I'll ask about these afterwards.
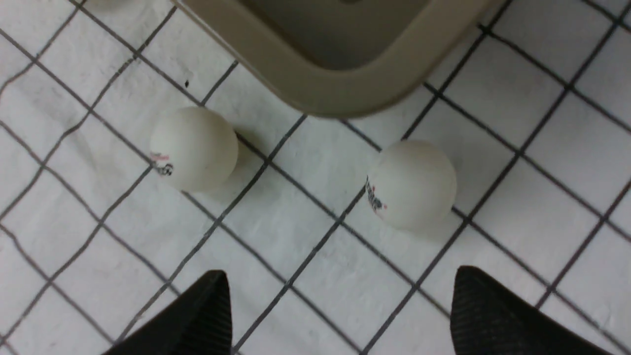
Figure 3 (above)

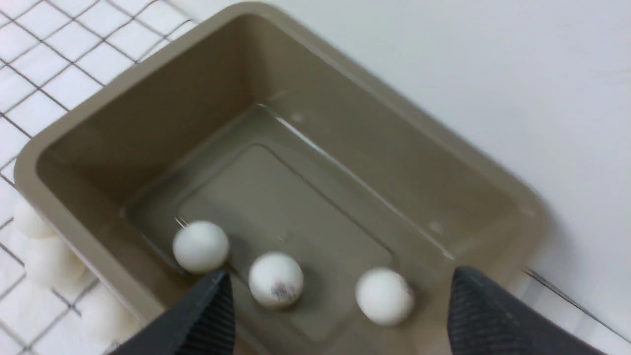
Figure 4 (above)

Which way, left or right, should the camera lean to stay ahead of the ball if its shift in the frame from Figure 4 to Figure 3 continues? left
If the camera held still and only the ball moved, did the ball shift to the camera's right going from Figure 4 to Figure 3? no
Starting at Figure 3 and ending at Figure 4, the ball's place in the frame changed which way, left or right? right
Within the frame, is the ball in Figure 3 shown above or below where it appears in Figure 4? above
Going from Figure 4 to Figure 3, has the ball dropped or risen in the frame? risen
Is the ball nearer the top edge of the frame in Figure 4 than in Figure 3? no
